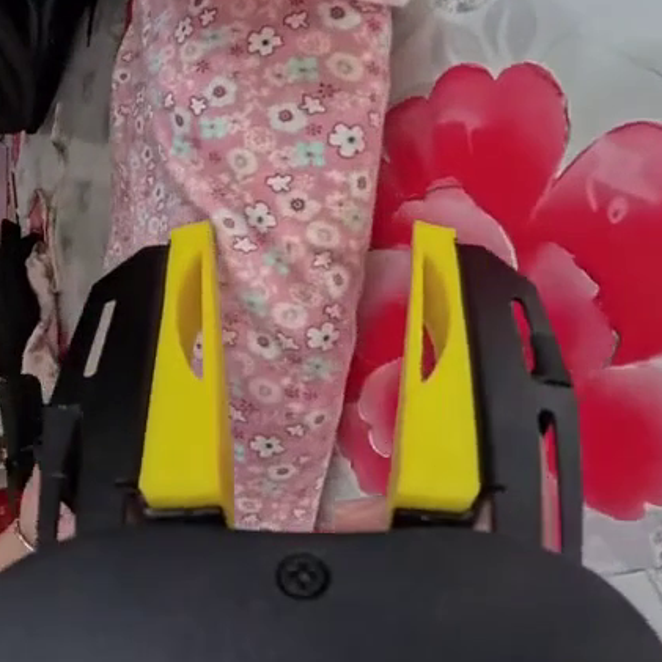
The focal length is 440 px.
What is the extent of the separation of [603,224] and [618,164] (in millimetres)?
22

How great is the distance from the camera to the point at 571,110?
136mm

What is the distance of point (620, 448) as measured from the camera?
14.6 cm

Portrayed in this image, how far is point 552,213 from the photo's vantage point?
0.491 feet

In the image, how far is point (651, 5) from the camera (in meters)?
0.10

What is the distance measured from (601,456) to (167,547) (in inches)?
6.24

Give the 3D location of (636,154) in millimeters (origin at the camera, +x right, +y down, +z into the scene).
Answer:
(108, -54, 125)

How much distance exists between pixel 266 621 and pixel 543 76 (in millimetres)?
180

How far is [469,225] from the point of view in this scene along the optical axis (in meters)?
0.17

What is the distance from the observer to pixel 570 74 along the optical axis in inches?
5.19

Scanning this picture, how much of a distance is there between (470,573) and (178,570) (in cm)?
3.6

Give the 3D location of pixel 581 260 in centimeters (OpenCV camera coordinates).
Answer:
(9.1, -2.2, 14.6)

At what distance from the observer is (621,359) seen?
0.467ft

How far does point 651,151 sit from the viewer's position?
0.398 ft

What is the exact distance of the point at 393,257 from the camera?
19.7 centimetres

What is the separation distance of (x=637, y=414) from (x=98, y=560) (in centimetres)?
16.6

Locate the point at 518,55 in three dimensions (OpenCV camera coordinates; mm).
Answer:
(77, -103, 142)
